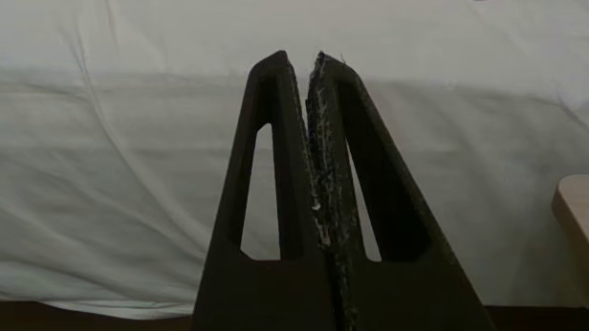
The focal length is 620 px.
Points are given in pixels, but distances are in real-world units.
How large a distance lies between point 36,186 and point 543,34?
40.5cm

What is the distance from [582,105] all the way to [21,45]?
1.366 ft

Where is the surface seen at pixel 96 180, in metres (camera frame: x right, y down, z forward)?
(-0.154, 0.011, 0.478)

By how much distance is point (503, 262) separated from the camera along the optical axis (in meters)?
0.526

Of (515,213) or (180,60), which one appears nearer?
(180,60)

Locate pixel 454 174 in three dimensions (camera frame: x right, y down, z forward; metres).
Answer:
(0.120, 0.005, 0.478)

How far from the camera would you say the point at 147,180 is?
47.4 centimetres

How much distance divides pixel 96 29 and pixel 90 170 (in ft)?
0.359

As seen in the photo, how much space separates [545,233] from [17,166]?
416 mm

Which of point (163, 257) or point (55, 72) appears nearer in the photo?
point (55, 72)

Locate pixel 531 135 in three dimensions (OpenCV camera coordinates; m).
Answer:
(0.172, -0.023, 0.461)

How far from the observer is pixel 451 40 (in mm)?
460

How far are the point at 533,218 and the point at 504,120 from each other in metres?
0.092

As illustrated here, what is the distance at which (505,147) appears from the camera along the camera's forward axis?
1.529 feet

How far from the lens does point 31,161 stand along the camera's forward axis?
1.541ft

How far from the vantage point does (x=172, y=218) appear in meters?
0.493

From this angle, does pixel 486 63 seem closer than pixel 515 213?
Yes

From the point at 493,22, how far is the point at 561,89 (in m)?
0.070

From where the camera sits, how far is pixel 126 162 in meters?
0.466

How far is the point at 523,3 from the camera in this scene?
0.485m

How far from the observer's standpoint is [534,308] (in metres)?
0.564
